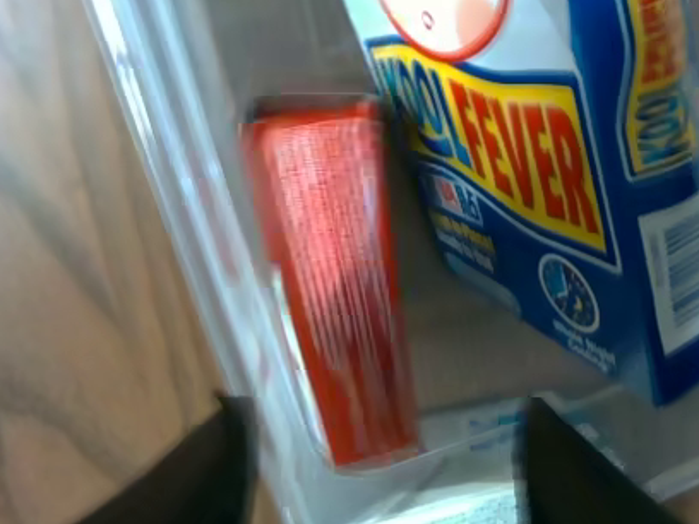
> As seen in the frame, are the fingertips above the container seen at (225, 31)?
no
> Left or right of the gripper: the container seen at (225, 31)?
left
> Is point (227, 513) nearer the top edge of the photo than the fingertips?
no
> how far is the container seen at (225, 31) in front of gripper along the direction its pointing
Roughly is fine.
about 11 cm
